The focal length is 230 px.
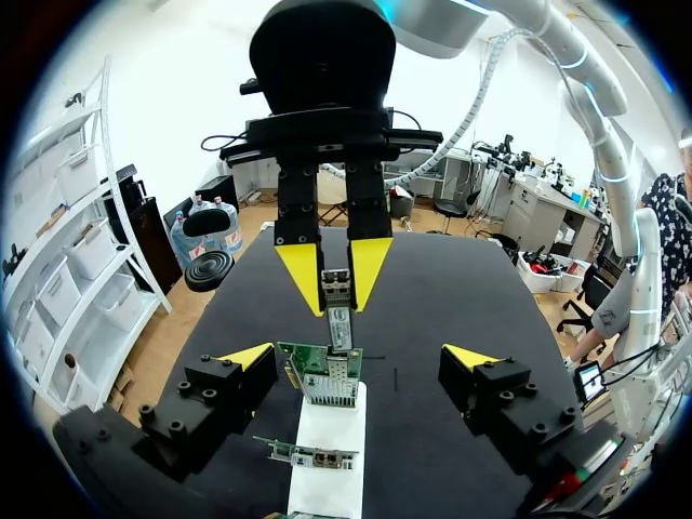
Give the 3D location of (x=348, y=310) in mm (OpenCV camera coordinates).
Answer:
(-4, 24, 118)

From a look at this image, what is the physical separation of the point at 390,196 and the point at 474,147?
1083mm

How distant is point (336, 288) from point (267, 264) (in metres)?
0.406

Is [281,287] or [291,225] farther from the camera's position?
[281,287]

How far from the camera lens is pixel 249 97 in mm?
2242

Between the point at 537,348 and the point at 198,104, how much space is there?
2.990 m

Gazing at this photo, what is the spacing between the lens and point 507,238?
1.616m

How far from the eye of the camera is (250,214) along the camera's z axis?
2.416m

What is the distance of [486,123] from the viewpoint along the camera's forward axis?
6.879ft

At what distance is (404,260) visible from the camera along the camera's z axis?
50.3cm

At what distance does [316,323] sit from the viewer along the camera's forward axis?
0.358 metres

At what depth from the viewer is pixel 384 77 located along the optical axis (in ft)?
0.288

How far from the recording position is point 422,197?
9.206 feet

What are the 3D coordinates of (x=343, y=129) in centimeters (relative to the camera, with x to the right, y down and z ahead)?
(-0.7, -7.6, 11.1)

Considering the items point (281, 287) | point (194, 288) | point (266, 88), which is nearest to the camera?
point (266, 88)

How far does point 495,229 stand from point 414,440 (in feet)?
8.842

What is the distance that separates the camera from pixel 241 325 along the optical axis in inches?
13.38

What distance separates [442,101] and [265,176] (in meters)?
2.582

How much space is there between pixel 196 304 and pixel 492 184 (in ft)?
10.167

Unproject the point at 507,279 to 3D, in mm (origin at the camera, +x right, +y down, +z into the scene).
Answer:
(360, 36, 456)

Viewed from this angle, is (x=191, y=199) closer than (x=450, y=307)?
No

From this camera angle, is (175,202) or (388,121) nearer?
(388,121)

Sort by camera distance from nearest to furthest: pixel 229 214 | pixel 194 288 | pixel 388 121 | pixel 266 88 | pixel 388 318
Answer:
pixel 266 88 → pixel 388 121 → pixel 388 318 → pixel 194 288 → pixel 229 214
